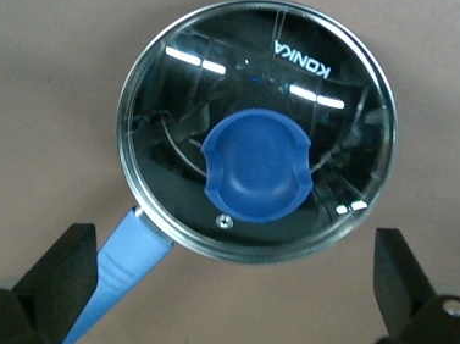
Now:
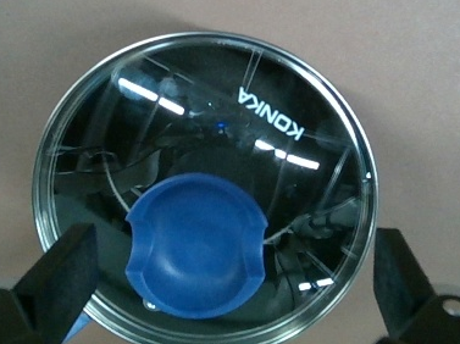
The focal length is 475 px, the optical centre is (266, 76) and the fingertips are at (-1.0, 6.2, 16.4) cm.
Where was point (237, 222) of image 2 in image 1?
[287, 143]
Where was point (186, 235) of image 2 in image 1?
[247, 158]
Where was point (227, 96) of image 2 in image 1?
[264, 50]
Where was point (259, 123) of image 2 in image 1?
[293, 68]
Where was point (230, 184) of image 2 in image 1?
[278, 115]
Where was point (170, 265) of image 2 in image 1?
[237, 183]
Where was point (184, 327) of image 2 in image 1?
[250, 242]
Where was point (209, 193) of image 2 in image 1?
[263, 122]
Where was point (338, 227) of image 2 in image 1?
[367, 147]
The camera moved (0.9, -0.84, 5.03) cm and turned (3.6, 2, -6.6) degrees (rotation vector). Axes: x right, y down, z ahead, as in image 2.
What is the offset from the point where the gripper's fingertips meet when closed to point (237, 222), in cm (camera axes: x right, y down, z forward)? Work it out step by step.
In image 1: (287, 143)
Lens distortion: small
Corrected for the turn = (287, 143) rotated by (-3.6, -2, 6.6) degrees = (261, 175)
Parallax in y = 175 - 222 = -47 px
Pixels from centre = 175 - 76 = 99 px
Depth = (focal length × move down - pixels from centre × move ahead) / parallax = (475 × (-0.84) - 99 × 5.03) / (-47) = (-399 - 497.97) / (-47) = -896.97 / (-47) = 19.1 cm
Right of the camera = (x - centre x) × depth / focal length = (237 - 266) × 19.1 / 475 = -1.2 cm
Down from the camera = (y - centre y) × depth / focal length = (222 - 76) × 19.1 / 475 = 5.9 cm
From the fingertips = (right, down, depth) - fingertips = (-1.2, 5.9, 19.1) - (-1.0, 6.2, 16.4) = (-0.2, -0.3, 2.7) cm
Between the fingers? no
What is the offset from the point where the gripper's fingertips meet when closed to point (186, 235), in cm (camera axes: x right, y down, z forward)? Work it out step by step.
In image 1: (247, 158)
Lens distortion: small
Corrected for the turn = (247, 158) rotated by (-3.6, -2, 6.6) degrees = (219, 186)
Parallax in y = 186 - 235 = -49 px
Pixels from centre = 186 - 76 = 110 px
Depth = (focal length × move down - pixels from centre × move ahead) / parallax = (475 × (-0.84) - 110 × 5.03) / (-49) = (-399 - 553.3) / (-49) = -952.3 / (-49) = 19.4 cm
Right of the camera = (x - centre x) × depth / focal length = (186 - 266) × 19.4 / 475 = -3.3 cm
Down from the camera = (y - centre y) × depth / focal length = (235 - 76) × 19.4 / 475 = 6.5 cm
From the fingertips = (right, down, depth) - fingertips = (-3.3, 6.5, 19.4) - (-1.0, 6.2, 16.4) = (-2.3, 0.3, 3.0) cm
Between the fingers? no
